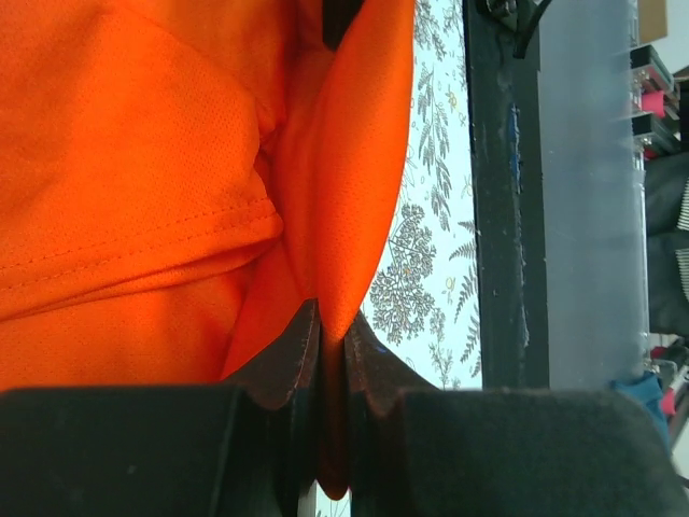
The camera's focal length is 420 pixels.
The spot at pixel (383, 221) sits 0.127 metres from the camera.
The spot at pixel (230, 229) sits 0.149 metres from the camera.
The spot at pixel (378, 252) sits 0.126 metres from the camera.
The spot at pixel (336, 156) sits 0.127 metres from the camera.
The spot at pixel (285, 29) sits 0.178 metres from the camera.
